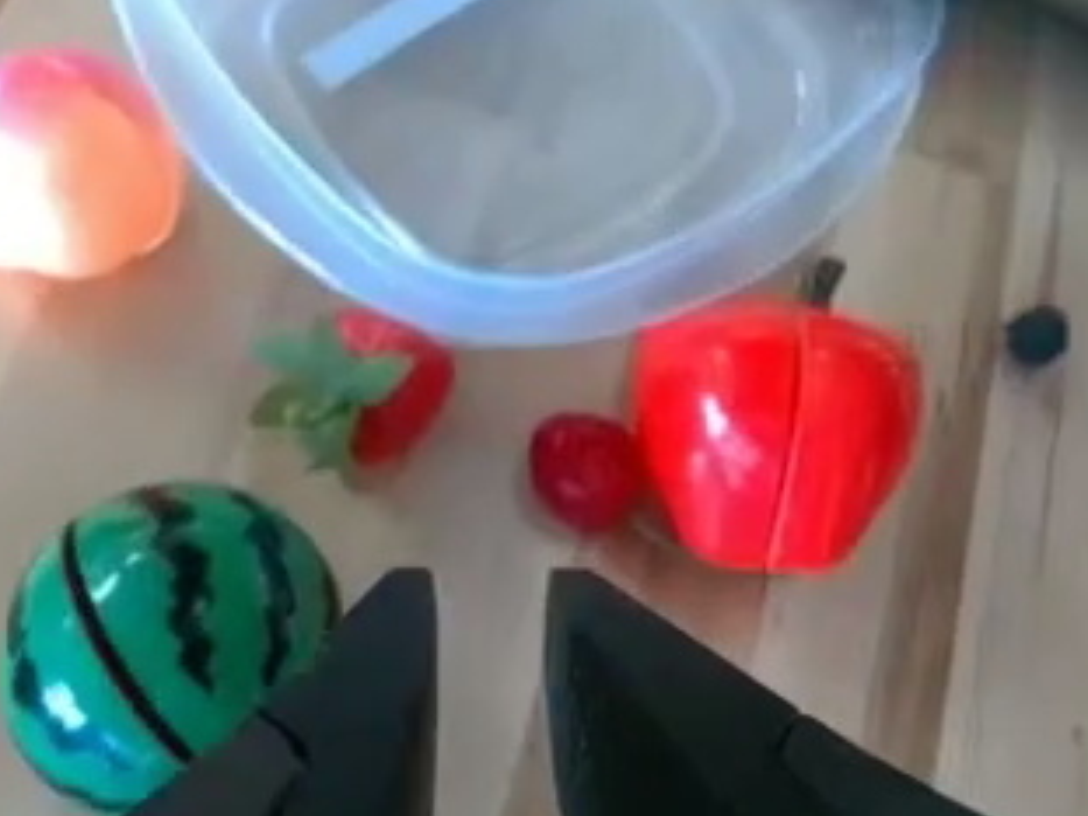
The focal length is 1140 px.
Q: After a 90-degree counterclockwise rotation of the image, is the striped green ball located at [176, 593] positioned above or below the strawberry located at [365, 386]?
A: Below
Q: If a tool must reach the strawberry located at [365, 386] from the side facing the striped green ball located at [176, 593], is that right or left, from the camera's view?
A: Left
